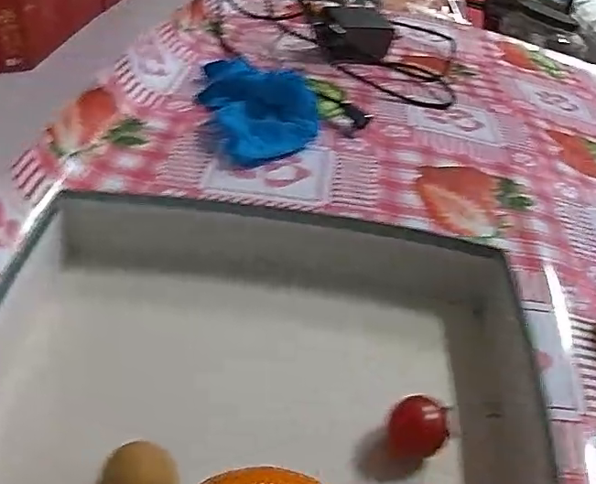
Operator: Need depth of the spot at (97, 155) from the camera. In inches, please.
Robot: 13 inches
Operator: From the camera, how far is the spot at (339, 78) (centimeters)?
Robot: 48 centimeters
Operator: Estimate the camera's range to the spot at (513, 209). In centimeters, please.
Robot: 34 centimeters
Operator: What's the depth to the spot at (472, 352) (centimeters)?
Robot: 24 centimeters
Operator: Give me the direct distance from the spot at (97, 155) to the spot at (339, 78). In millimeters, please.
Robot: 231 millimeters
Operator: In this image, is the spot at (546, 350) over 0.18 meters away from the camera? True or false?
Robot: True
